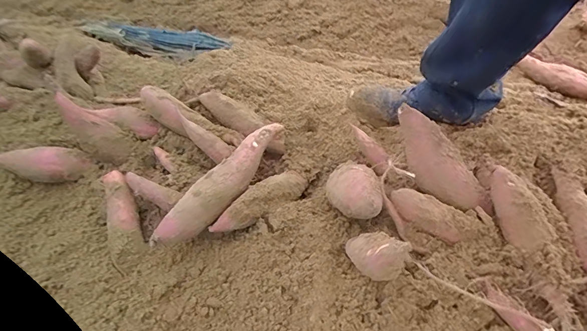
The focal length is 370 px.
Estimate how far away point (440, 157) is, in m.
0.55
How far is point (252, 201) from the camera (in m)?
0.62
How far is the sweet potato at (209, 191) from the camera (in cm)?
64.8
